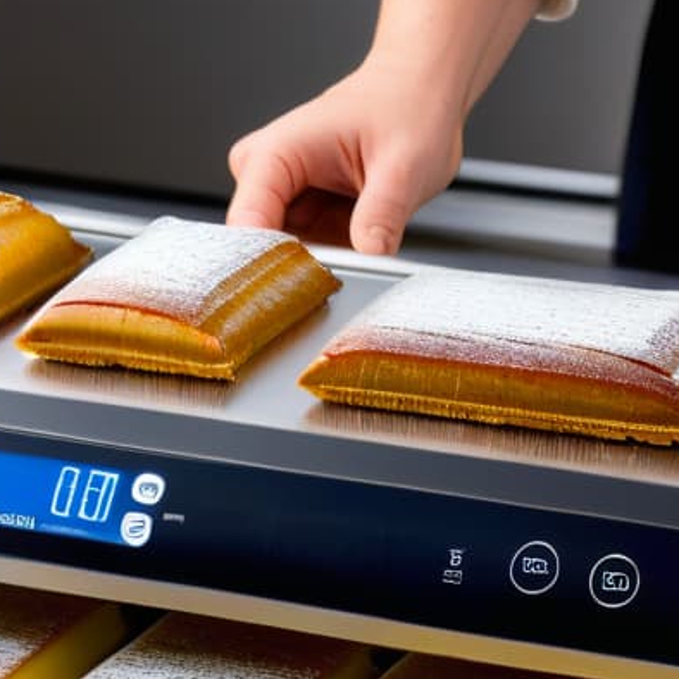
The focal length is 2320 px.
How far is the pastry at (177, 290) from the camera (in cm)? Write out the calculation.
Edge pixels: (17, 343), (339, 284)
Physical span ≈ 13.4 cm
Span in the image = √((339 - 17)² + (343 - 284)²) = 327 px
Depth = focal length × physical span / span in the image = 2320 × 13.4 / 327 = 95.1 cm
